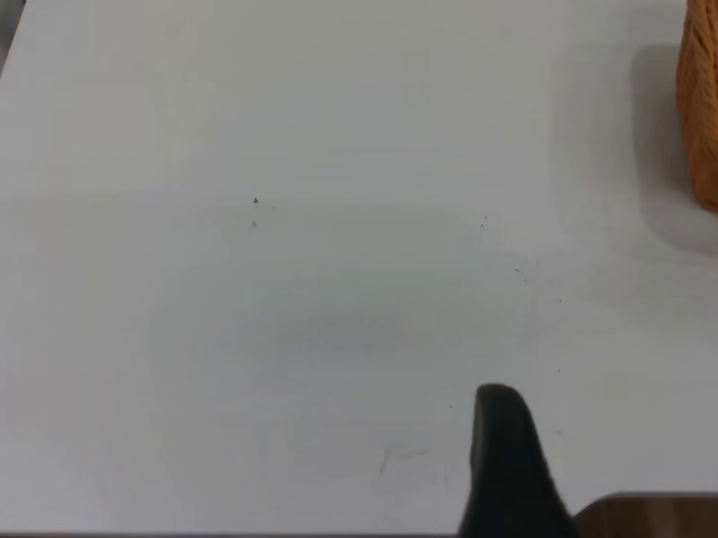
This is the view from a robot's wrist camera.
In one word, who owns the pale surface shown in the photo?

Unknown

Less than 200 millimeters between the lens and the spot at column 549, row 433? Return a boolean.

False

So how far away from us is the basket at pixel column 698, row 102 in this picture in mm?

479

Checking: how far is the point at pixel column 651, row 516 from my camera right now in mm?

416

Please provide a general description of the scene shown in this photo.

The photo shows a mostly bare, pale grey surface with a few small dark marks and scratches. Part of a brown woven item is visible at the upper right edge, and a dark, blurry finger-like shape extends up from the bottom edge.

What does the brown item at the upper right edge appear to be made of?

Woven wicker or a similar material

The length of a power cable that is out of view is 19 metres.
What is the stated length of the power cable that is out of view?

19 metres

